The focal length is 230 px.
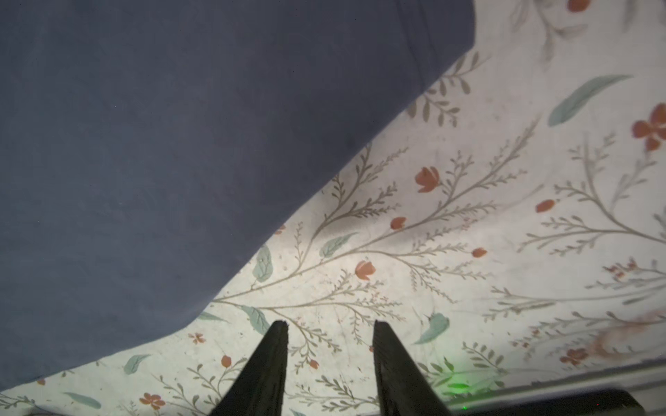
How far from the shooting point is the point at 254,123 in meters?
0.107

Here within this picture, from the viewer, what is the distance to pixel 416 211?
0.119 metres

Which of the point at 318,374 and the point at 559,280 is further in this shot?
the point at 318,374

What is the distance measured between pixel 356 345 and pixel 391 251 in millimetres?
69

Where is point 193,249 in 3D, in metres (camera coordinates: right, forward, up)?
(-0.078, 0.132, -0.025)

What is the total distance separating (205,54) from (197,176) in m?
0.052

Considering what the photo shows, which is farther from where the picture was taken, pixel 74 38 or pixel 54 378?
pixel 54 378

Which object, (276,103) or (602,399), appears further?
(602,399)

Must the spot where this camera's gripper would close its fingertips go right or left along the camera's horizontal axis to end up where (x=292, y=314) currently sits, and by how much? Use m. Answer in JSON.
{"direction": "left", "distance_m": 0.023}

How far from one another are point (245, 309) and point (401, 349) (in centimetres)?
10.6

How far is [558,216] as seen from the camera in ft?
0.382

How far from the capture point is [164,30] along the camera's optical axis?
9.7 centimetres

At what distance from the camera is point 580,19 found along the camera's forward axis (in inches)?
3.54

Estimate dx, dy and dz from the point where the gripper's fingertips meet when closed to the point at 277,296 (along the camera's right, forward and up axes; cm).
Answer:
(-3.2, 4.7, -0.3)

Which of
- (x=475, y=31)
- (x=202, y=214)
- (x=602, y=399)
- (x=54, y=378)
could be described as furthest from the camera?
(x=54, y=378)

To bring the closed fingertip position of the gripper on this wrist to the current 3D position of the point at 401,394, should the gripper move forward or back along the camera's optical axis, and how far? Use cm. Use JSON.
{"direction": "back", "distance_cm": 3.4}

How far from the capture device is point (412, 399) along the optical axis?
5.8 centimetres

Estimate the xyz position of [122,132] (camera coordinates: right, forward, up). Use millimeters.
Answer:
(-99, 111, 31)

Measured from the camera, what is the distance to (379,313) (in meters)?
0.142

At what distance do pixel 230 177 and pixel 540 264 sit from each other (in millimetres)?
170

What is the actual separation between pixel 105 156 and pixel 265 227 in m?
0.085

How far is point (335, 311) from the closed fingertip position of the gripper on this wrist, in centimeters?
5.1

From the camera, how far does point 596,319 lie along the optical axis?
13.6cm

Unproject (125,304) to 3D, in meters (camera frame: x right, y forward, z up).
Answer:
(-0.130, 0.147, -0.061)

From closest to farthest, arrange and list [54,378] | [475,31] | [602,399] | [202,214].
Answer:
1. [475,31]
2. [202,214]
3. [602,399]
4. [54,378]

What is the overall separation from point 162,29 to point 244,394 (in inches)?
5.07

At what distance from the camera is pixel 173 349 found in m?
0.161
